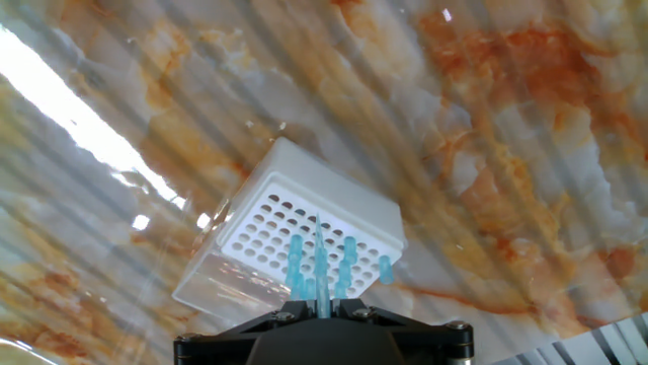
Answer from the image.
> How far is it from point (27, 47) over to point (512, 235)?
(A) 73.9 cm
(B) 21.3 cm
(C) 39.7 cm
(D) 11.4 cm
C
> Is point (109, 309) further away from the camera than point (512, 235)?
(A) Yes
(B) No
A
> As seen in the photo, which lies farther from the camera: point (228, 47) or point (218, 209)?
(A) point (218, 209)
(B) point (228, 47)
A
> Work out how far point (109, 309) is from point (58, 307).
(A) 3.5 cm
(B) 8.6 cm
(C) 2.2 cm
(D) 5.5 cm
D
> Check whether the distance from the camera to point (58, 307) is below 20 cm.
(A) Yes
(B) No
B
> Say the depth of point (27, 47).
(A) 31.2 cm
(B) 47.6 cm
(C) 20.4 cm
(D) 13.3 cm
A
